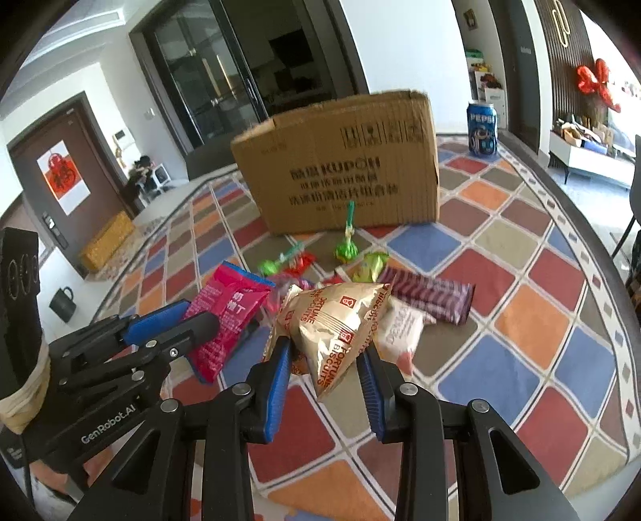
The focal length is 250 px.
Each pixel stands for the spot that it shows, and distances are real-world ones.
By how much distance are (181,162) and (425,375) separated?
2310mm

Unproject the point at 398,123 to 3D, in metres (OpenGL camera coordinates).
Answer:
(0.070, 0.144, -0.194)

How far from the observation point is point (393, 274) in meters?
0.237

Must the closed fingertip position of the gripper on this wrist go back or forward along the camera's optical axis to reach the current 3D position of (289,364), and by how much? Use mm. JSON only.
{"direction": "back", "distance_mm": 31}

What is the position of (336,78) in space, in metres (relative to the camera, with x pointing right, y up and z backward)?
(0.081, 1.287, -1.236)

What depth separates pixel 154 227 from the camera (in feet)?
2.120

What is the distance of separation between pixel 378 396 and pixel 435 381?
0.394ft

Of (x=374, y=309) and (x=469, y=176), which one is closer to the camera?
(x=374, y=309)

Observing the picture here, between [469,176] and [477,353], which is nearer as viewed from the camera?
[477,353]

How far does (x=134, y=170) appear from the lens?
164.5 cm

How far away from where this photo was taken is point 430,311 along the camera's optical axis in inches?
7.80

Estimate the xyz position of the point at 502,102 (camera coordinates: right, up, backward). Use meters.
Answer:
(2.362, 2.293, -1.989)

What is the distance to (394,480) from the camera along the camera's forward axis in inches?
4.56

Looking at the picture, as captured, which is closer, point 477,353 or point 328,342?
point 328,342

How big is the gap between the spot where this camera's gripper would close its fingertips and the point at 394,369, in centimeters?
5.1

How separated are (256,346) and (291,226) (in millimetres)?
170

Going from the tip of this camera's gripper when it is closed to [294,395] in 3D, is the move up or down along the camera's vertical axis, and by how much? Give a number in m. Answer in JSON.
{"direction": "down", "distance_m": 0.063}

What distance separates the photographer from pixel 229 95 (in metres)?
1.355

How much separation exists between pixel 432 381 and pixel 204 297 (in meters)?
0.179

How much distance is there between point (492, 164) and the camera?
0.346 meters

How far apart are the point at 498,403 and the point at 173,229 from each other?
71.0 cm

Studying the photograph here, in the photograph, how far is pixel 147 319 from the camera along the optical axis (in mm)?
136

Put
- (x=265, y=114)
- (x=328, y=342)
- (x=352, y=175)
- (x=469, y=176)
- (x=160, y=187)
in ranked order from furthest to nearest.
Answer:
(x=160, y=187), (x=265, y=114), (x=469, y=176), (x=352, y=175), (x=328, y=342)

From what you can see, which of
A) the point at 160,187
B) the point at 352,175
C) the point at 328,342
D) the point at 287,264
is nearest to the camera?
the point at 328,342

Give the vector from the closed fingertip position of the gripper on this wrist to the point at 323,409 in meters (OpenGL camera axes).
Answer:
(-0.001, -0.068, -0.045)

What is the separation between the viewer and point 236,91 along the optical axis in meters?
1.327

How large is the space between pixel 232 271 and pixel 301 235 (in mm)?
185
